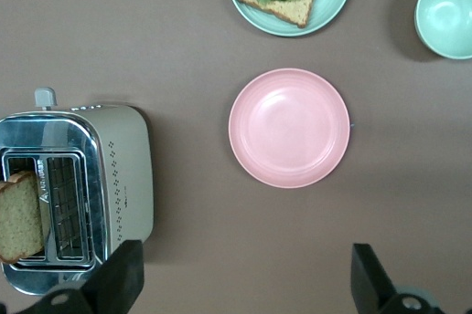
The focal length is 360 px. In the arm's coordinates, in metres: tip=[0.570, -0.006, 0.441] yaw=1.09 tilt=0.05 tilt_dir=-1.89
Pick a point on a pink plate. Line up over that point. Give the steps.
Pink plate: at (288, 122)
Spot straight below the gripper: (278, 140)
Offset right in the picture ≈ 0.018 m
Offset up in the picture ≈ 0.028 m
Picture right, in the arm's axes = (cos(yaw), sin(yaw)) = (cos(1.09), sin(1.09)) = (0.462, 0.887)
Picture up, in the arm's axes = (-sin(yaw), cos(yaw)) = (-0.887, 0.462)
Move = offset right * picture right + offset up * picture up = 0.018 * (0.462, 0.887) + 0.028 * (-0.887, 0.462) = (-0.017, 0.029) m
New position = tip + move = (0.570, -0.006) + (-0.017, 0.029) = (0.553, 0.023) m
Length of the move = sqrt((-0.017)^2 + 0.029^2) = 0.034 m
Lined up before the move (within 0.02 m)? 0.034 >= 0.02, so no
